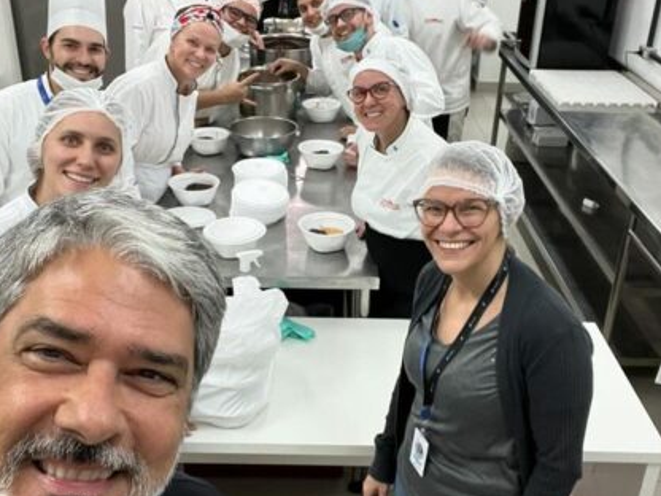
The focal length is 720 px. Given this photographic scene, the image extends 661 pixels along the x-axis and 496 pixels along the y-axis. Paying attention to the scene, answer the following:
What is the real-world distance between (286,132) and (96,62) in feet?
3.57

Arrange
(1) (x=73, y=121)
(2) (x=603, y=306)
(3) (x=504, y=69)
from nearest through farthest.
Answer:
(1) (x=73, y=121) < (2) (x=603, y=306) < (3) (x=504, y=69)

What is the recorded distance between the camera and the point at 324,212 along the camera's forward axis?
8.93ft

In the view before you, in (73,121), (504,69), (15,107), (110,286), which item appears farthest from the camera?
(504,69)

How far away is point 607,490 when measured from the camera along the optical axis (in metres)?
2.10

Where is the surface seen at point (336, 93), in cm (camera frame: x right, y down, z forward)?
(3, -84, 390)

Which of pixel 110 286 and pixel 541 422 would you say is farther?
pixel 541 422

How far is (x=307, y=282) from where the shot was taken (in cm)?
236

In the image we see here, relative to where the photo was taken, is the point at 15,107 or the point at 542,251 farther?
the point at 542,251

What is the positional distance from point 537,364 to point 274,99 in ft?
8.44

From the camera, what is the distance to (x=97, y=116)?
193 cm

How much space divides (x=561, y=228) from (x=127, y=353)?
3819mm

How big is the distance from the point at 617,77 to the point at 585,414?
3.43 metres

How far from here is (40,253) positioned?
83 cm

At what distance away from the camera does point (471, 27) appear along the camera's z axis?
4173mm

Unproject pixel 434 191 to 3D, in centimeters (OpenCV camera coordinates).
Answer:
(22, -12, 149)

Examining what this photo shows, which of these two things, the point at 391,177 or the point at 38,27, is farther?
the point at 38,27

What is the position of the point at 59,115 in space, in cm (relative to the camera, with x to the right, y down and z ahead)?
(-72, -35, 191)

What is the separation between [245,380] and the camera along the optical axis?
1.85m

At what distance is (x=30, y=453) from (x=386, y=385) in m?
1.40

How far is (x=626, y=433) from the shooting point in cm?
188

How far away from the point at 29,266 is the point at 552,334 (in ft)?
2.85

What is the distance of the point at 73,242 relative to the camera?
84 centimetres
